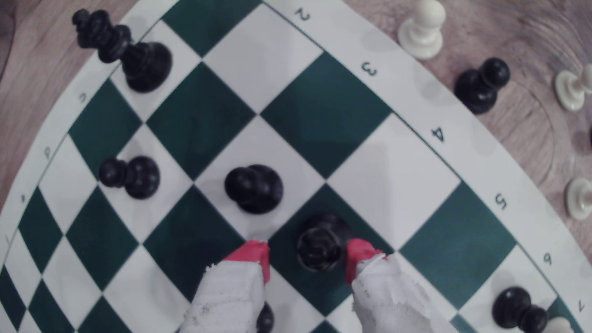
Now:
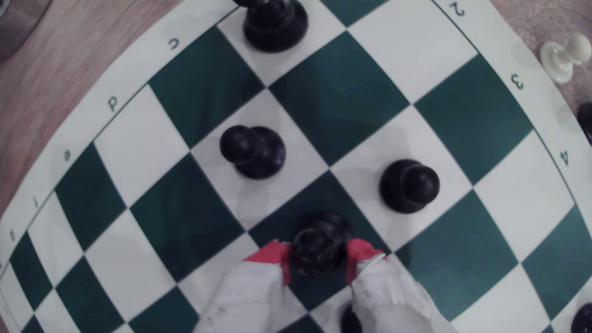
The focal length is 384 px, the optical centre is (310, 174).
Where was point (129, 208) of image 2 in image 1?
[65, 234]
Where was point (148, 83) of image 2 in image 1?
[68, 133]
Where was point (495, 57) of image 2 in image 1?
[342, 51]
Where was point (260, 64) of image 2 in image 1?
[139, 103]
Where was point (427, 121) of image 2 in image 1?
[273, 126]
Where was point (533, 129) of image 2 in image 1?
[392, 112]
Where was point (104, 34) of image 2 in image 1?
[39, 96]
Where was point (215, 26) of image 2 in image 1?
[109, 78]
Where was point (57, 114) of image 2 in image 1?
[14, 166]
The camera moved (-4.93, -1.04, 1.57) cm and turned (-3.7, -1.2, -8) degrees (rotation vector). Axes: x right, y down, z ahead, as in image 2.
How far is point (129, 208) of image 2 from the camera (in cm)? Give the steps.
Match in image 1: (65, 234)
Lens distortion: too large to triangulate
Depth ≈ 14.0 cm
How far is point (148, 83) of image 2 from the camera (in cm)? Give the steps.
Match in image 1: (68, 133)
Lens distortion: too large to triangulate
Depth ≈ 14.2 cm
